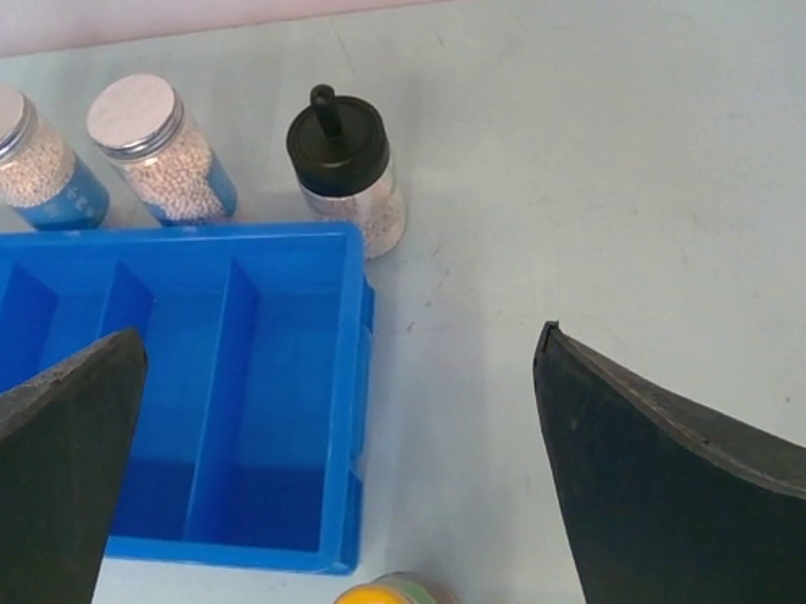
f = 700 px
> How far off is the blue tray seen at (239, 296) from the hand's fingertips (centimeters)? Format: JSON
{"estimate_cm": 32.3}
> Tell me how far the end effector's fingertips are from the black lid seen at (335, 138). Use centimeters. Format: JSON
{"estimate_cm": 28.6}
